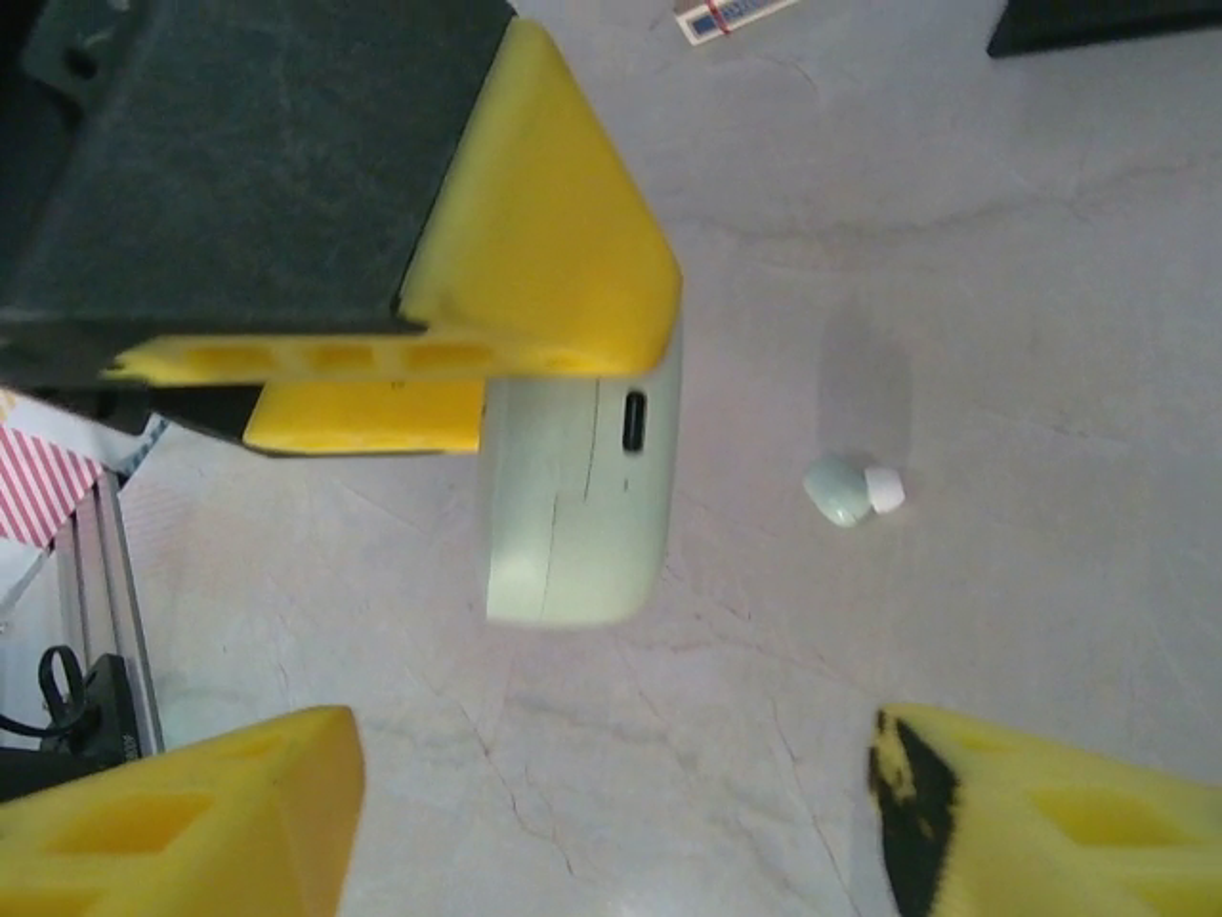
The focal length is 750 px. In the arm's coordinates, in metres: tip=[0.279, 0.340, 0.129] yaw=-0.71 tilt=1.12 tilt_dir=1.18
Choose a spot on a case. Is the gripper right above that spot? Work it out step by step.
Case: pixel (577, 501)
Spot straight below the gripper: (886, 832)
Gap right in the picture ≈ 0.002 m
Gap up in the picture ≈ 0.028 m
Picture right, in the arm's axes = (cos(yaw), sin(yaw)) = (cos(-0.71), sin(-0.71)) = (0.758, -0.652)
Picture up, in the arm's axes = (-sin(yaw), cos(yaw)) = (0.652, 0.758)
Move = gap right · picture right + gap up · picture up = 0.002 · (0.758, -0.652) + 0.028 · (0.652, 0.758) = (0.020, 0.020) m
New position = tip + move = (0.279, 0.340) + (0.020, 0.020) = (0.299, 0.360) m
Distance to move = √(0.020² + 0.020²) = 0.028 m
Lined up (within 0.02 m)? 0.028 ≥ 0.02, so no
